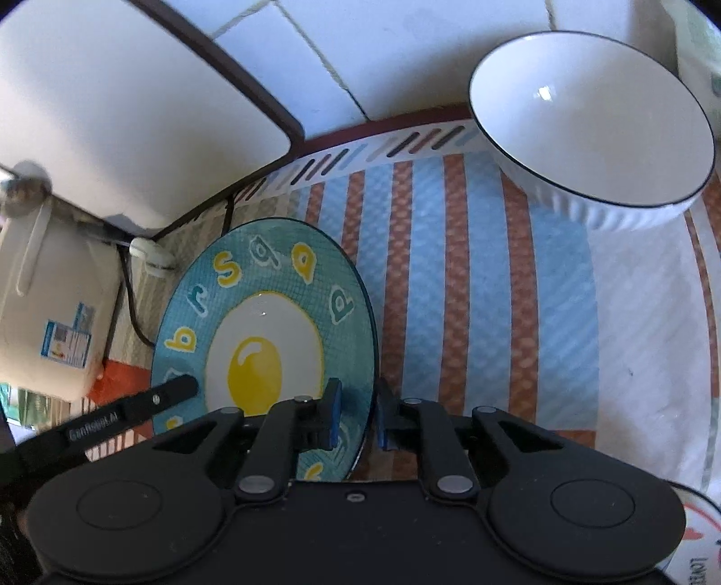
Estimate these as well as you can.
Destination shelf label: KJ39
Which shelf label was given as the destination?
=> The destination shelf label is KJ39.
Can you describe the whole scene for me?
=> A black two-fingered gripper reaches in from the bottom of the view, with a teal plate with letters and an egg-like picture by its fingers. A white bowl with a dark rim sits at the upper right on a surface with blue, white and reddish-brown stripes. Pale tiles run along the back, and a white container with a label is at the left.
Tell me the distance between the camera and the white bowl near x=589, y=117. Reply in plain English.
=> 0.137m or so.
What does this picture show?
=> It shows a black gripper over a striped surface, next to a teal plate decorated with letters and an egg-like design, with a white bowl nearby.
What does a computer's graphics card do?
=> It processes and produces the images that are shown on the screen.
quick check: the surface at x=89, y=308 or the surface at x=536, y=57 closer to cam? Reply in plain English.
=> It looks like the surface at x=536, y=57 is nearer.
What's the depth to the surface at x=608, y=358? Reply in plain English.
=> About 0.113m.
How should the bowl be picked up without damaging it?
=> Grip it gently by the rim and keep it level so it doesn't slip or chip.
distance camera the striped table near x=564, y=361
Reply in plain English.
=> Looks like 0.123m.
